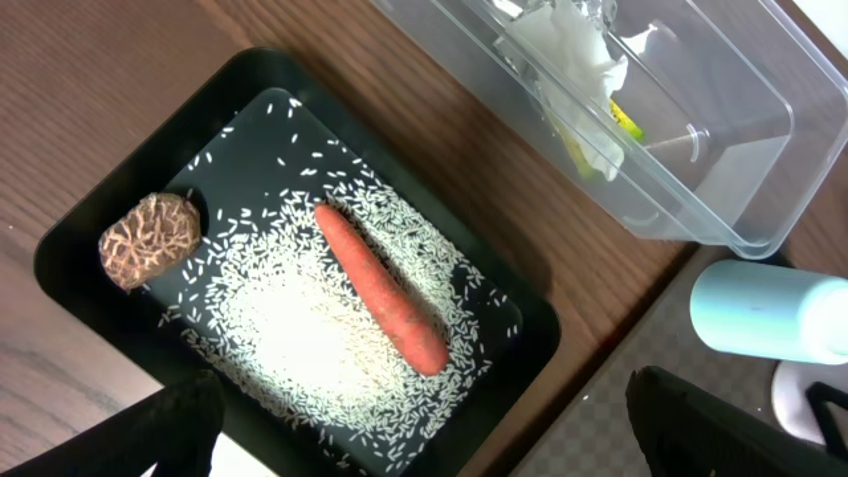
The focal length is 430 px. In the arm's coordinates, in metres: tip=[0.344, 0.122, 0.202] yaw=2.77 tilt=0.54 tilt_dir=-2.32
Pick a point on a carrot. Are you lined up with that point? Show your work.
Carrot: pixel (402, 319)
Going straight down, the gripper lands at: (361, 302)
Offset right in the image ≈ 0.025 m
Offset up in the image ≈ -0.011 m
Image right, in the arm's axes = (cos(yaw), sin(yaw)) = (cos(2.77), sin(2.77)) = (-0.932, 0.363)
Image up, in the arm's axes = (-sin(yaw), cos(yaw)) = (-0.363, -0.932)
Move = offset right × image right + offset up × image up = 0.025 × (-0.932, 0.363) + (-0.011) × (-0.363, -0.932) = (-0.019, 0.019) m
New position = tip + move = (0.344, 0.122) + (-0.019, 0.019) = (0.325, 0.141) m
Distance to move = √((-0.019)² + 0.019²) = 0.027 m
Lined up (within 0.02 m)? 0.027 ≥ 0.02, so no
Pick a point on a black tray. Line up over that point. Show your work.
Black tray: pixel (119, 313)
Going straight down, the gripper lands at: (361, 302)
Offset right in the image ≈ -0.149 m
Offset up in the image ≈ -0.008 m
Image right, in the arm's axes = (cos(yaw), sin(yaw)) = (cos(2.77), sin(2.77)) = (-0.932, 0.363)
Image up, in the arm's axes = (-sin(yaw), cos(yaw)) = (-0.363, -0.932)
Move = offset right × image right + offset up × image up = -0.149 × (-0.932, 0.363) + (-0.008) × (-0.363, -0.932) = (0.142, -0.047) m
New position = tip + move = (0.344, 0.122) + (0.142, -0.047) = (0.486, 0.075) m
Distance to move = √(0.142² + (-0.047)²) = 0.150 m
Already lined up (within 0.02 m)? 0.150 ≥ 0.02, so no
